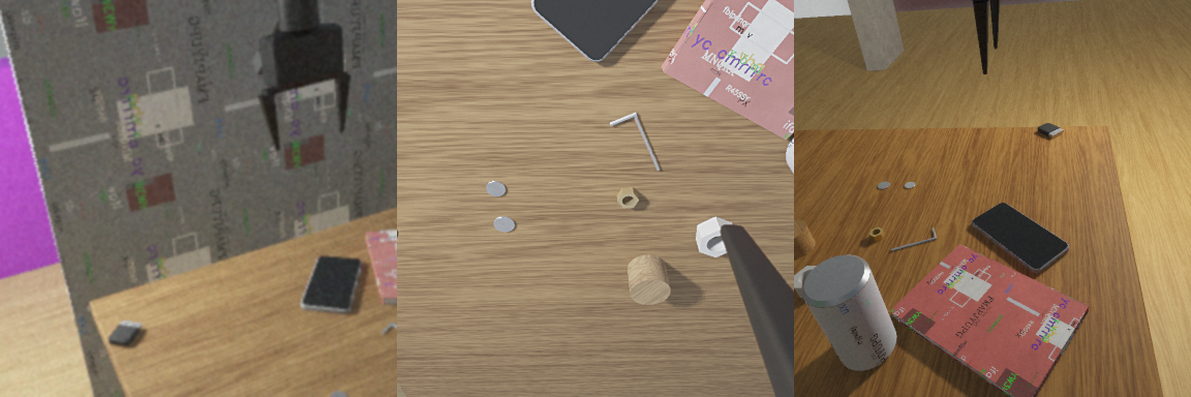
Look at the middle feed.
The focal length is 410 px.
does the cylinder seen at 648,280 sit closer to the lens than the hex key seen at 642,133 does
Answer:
No
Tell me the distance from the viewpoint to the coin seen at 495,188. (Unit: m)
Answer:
0.42
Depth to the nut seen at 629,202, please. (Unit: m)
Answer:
0.43
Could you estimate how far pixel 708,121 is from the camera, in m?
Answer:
0.38
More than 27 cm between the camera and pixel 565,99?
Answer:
Yes
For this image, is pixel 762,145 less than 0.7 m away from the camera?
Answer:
Yes
